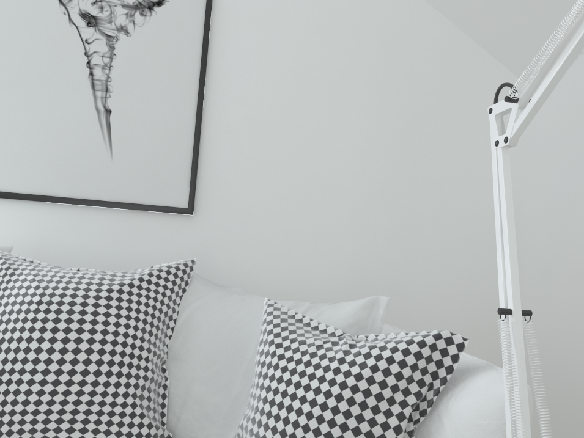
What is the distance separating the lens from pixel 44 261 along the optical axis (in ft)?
5.44

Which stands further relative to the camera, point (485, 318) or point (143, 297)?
point (485, 318)

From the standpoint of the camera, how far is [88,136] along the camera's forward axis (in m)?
1.70

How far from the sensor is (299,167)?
5.97ft

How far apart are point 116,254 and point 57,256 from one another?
17 centimetres

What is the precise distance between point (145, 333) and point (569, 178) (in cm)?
135

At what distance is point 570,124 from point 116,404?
154cm

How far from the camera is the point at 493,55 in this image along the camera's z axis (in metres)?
1.96

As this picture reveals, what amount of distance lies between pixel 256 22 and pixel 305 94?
0.29 metres

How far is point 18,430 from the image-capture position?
105 cm

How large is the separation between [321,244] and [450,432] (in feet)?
3.33

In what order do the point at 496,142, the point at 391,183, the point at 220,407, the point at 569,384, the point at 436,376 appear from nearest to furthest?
the point at 496,142
the point at 436,376
the point at 220,407
the point at 569,384
the point at 391,183

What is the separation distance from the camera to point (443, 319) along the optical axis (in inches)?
73.9

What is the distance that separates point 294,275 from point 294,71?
686mm

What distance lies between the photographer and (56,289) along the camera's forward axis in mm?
1210

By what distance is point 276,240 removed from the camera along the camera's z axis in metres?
1.79

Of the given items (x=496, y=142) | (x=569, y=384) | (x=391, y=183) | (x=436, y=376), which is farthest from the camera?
(x=391, y=183)

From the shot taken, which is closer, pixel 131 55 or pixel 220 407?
pixel 220 407

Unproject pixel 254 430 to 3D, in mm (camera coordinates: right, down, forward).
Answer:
(-70, 391, 996)

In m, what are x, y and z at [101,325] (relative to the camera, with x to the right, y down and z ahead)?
(-0.41, 0.23, 1.17)

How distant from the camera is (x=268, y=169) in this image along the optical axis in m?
1.80

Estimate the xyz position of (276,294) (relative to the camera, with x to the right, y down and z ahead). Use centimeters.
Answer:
(-5, 25, 178)

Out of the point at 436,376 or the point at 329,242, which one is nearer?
the point at 436,376
